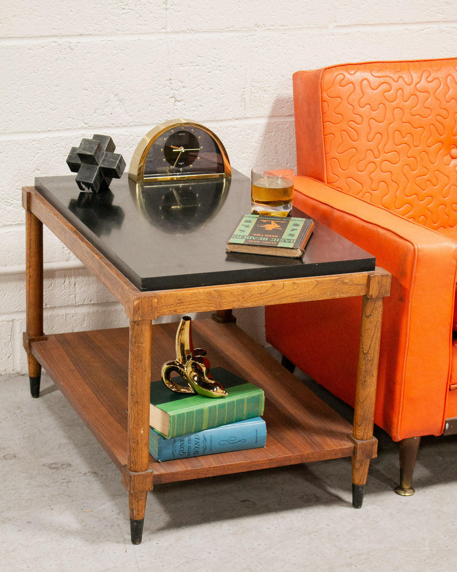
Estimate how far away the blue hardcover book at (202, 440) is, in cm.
278.3
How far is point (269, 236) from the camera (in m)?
2.72
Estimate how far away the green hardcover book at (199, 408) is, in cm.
279.1
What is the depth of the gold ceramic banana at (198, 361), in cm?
285.0
